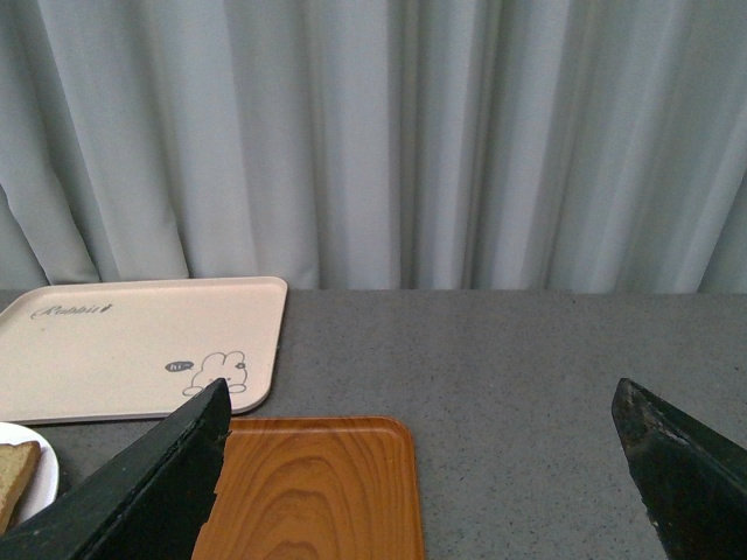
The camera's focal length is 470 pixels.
Query: Quick sanity check: is the orange tray @ <311, 490> closer than 200 mm to the end effector tips?
Result: no
